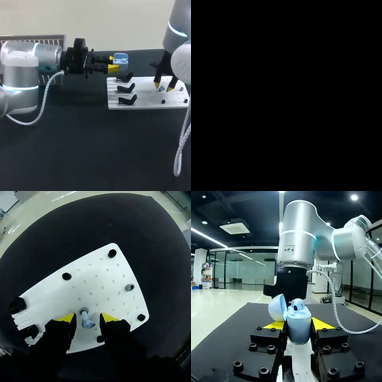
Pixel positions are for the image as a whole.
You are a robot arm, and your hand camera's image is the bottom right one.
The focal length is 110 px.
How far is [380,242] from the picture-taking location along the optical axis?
1.84 meters

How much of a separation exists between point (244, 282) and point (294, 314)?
499.2 cm

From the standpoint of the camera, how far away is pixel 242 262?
4661 mm

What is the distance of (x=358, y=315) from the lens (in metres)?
0.47

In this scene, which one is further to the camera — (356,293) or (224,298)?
(224,298)

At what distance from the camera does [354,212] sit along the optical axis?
1.81m

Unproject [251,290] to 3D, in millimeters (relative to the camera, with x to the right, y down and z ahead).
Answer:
(-1593, 208, 4640)

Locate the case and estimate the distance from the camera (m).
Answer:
(299, 331), 0.103 m

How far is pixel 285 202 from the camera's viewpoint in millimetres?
1936

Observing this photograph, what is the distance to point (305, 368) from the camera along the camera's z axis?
0.606 feet

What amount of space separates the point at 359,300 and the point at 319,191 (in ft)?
10.45

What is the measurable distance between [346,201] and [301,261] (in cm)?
256.9

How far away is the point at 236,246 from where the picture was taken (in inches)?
176.18

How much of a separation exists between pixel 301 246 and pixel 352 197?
246.7 cm

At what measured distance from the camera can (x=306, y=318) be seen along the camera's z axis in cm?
10.2

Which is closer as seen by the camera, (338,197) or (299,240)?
(299,240)

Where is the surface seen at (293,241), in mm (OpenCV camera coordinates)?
(15, -102, 227)
